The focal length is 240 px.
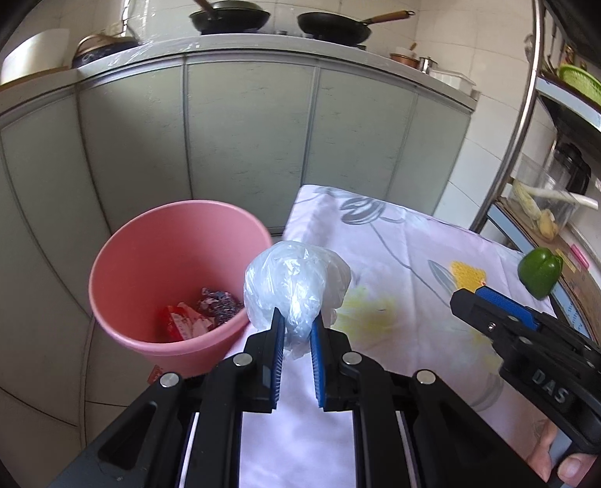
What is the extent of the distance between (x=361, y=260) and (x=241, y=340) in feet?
0.554

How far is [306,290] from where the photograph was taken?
10.7 centimetres

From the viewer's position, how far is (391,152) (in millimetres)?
855

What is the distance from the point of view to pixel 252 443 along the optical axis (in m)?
0.120

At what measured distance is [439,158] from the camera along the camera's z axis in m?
0.923

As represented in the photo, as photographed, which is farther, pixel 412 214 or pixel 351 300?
pixel 412 214

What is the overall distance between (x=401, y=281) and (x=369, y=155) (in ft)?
2.315

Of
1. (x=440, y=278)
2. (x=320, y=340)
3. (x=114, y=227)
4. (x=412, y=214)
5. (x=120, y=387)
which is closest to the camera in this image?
(x=320, y=340)

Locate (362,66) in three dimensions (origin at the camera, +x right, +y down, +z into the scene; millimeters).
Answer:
(200, -575, 599)

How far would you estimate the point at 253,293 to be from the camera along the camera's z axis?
12.3 centimetres

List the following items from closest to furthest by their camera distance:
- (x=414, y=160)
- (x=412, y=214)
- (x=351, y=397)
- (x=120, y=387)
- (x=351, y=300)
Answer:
(x=351, y=397)
(x=351, y=300)
(x=412, y=214)
(x=120, y=387)
(x=414, y=160)

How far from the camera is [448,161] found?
943 mm

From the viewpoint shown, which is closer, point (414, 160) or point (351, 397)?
point (351, 397)

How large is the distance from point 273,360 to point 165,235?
30.5 cm

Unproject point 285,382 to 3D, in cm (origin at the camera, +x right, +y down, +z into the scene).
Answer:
(-1.2, 10.6, 16.2)

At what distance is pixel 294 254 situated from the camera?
11.5cm

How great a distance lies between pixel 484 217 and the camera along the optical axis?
1.665 feet

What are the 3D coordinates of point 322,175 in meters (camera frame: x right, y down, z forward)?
(0.079, -0.253, 0.853)

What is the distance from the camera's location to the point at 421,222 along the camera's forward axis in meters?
0.352

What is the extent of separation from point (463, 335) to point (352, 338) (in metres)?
0.143

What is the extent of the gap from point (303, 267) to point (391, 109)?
855 mm

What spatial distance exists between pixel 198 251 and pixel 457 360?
38.3 cm

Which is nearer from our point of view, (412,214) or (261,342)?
(261,342)
